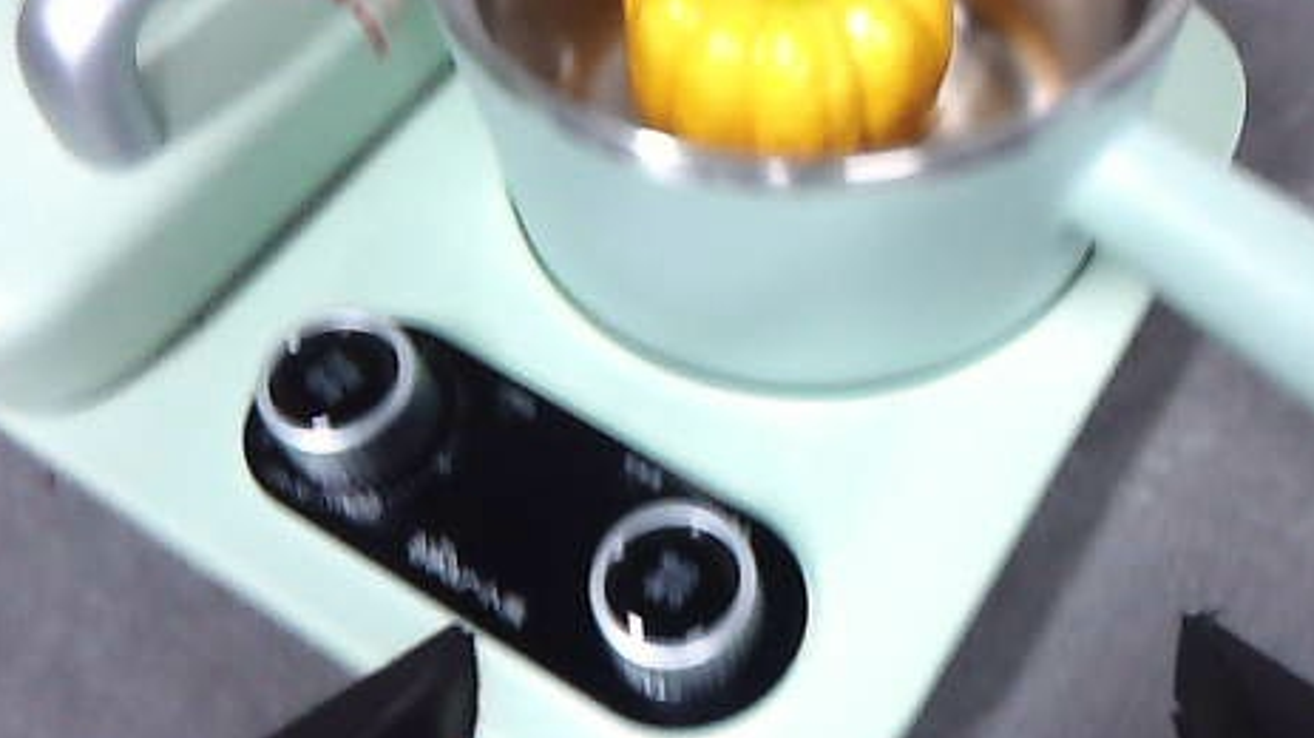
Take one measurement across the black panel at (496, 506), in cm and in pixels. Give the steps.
Actual size ≈ 12.5 cm
Endpoints: (266, 372), (784, 673)
Apparent size = √((784 − 266)² + (673 − 372)²) = 599 px
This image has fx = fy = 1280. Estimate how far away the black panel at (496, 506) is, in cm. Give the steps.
Distance from the camera = focal length × actual size ÷ apparent size = 1280 × 12.5 ÷ 599 = 26.7 cm
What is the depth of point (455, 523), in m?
0.275
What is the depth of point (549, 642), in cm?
26.3
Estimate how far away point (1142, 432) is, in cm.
35.0
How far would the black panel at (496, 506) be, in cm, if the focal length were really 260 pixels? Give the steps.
Distance from the camera = focal length × actual size ÷ apparent size = 260 × 12.5 ÷ 599 = 5.4 cm
